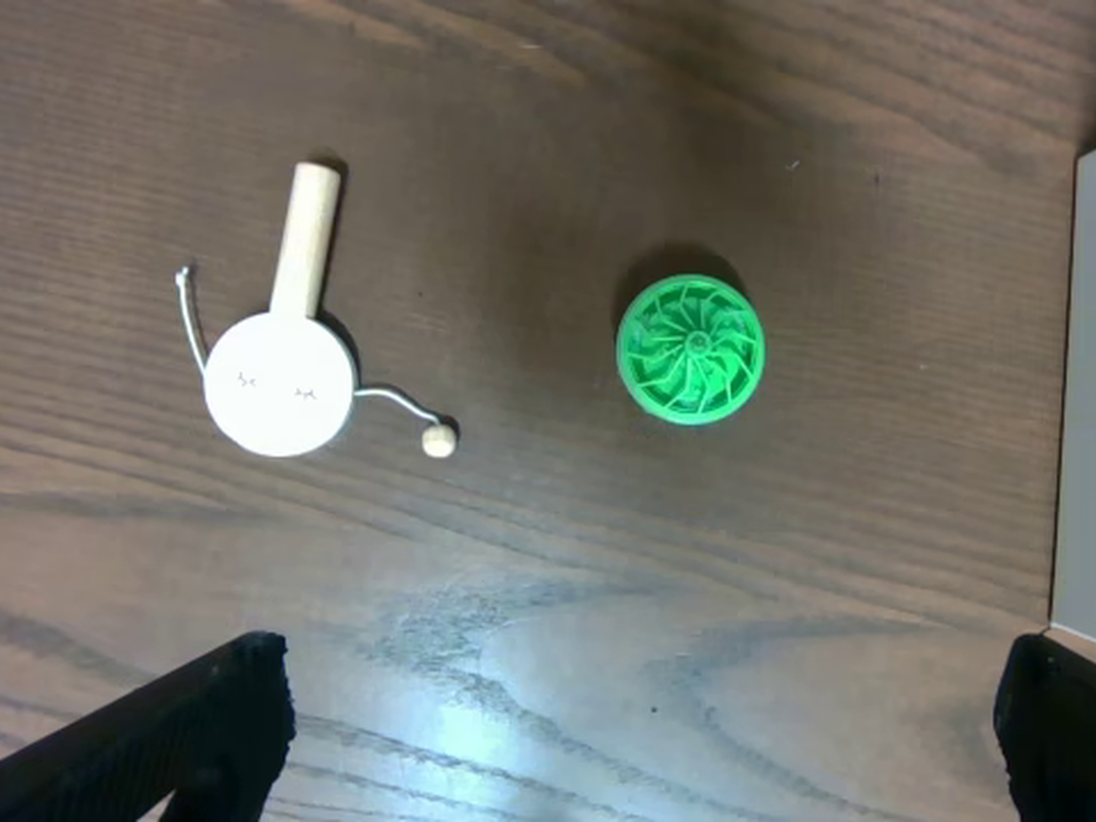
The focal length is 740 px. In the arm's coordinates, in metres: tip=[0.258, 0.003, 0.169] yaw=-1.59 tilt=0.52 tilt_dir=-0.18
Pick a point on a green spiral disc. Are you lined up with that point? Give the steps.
Green spiral disc: at (690, 334)
Going straight down, the gripper lands at: (584, 531)
Gap right in the image ≈ 0.034 m
Gap up in the image ≈ 0.070 m
Image right, in the arm's axes = (cos(yaw), sin(yaw)) = (cos(-1.59), sin(-1.59)) = (-0.019, -1.000)
Image up, in the arm's axes = (-sin(yaw), cos(yaw)) = (1.000, -0.019)
Move = gap right * image right + gap up * image up = 0.034 * (-0.019, -1.000) + 0.070 * (1.000, -0.019) = (0.069, -0.035) m
New position = tip + move = (0.258, 0.003) + (0.069, -0.035) = (0.327, -0.032) m
Length of the move = sqrt(0.069^2 + (-0.035)^2) = 0.077 m
Lined up (within 0.02 m)? 0.077 >= 0.02, so no
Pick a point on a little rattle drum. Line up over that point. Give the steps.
Little rattle drum: at (279, 373)
Going straight down, the gripper lands at: (584, 531)
Gap right in the image ≈ -0.107 m
Gap up in the image ≈ 0.056 m
Image right, in the arm's axes = (cos(yaw), sin(yaw)) = (cos(-1.59), sin(-1.59)) = (-0.019, -1.000)
Image up, in the arm's axes = (-sin(yaw), cos(yaw)) = (1.000, -0.019)
Move = gap right * image right + gap up * image up = -0.107 * (-0.019, -1.000) + 0.056 * (1.000, -0.019) = (0.058, 0.106) m
New position = tip + move = (0.258, 0.003) + (0.058, 0.106) = (0.316, 0.109) m
Length of the move = sqrt(0.058^2 + 0.106^2) = 0.121 m
Lined up before the move (within 0.02 m)? 0.121 >= 0.02, so no
